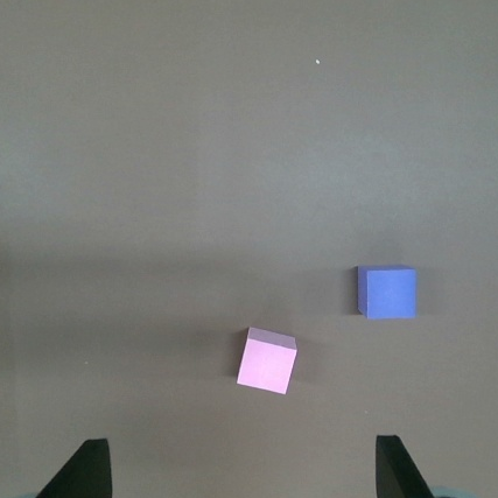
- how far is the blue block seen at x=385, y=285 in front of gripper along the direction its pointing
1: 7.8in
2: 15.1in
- 2
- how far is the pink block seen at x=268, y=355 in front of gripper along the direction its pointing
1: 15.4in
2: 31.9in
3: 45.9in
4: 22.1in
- 1
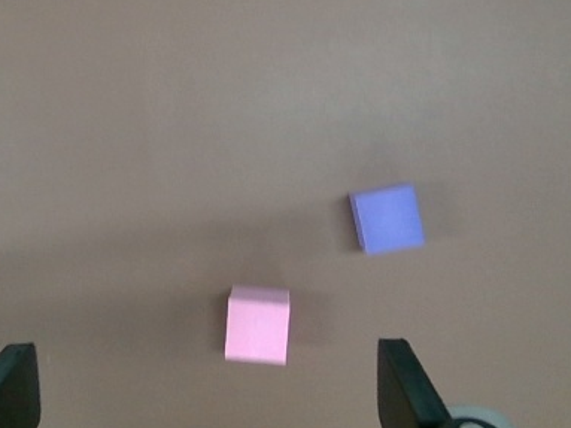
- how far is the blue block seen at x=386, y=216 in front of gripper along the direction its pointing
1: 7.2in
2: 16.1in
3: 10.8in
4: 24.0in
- 2
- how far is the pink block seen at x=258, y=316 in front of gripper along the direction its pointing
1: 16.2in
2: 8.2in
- 1
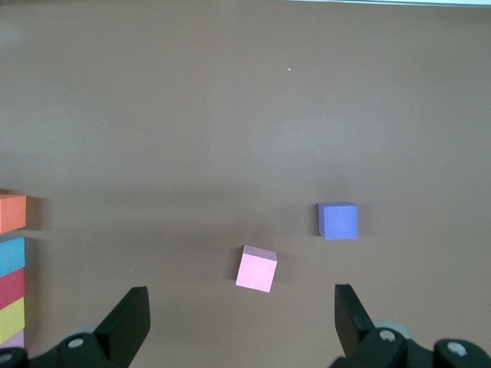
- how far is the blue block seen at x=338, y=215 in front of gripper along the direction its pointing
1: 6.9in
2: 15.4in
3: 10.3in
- 2
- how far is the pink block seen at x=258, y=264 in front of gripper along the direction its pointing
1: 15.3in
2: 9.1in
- 1
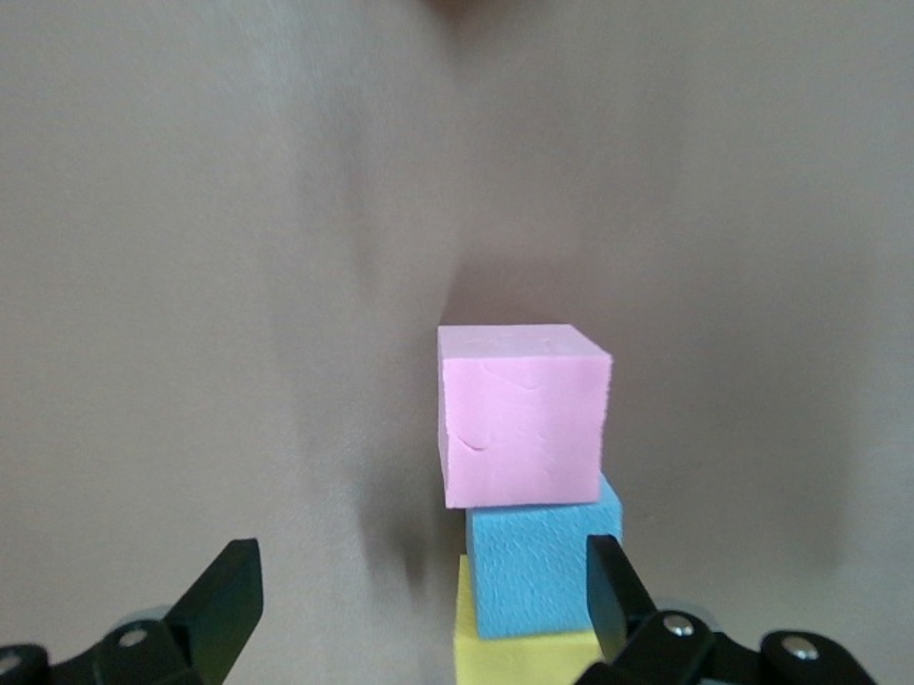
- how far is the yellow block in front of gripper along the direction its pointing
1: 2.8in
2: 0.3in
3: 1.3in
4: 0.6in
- 3
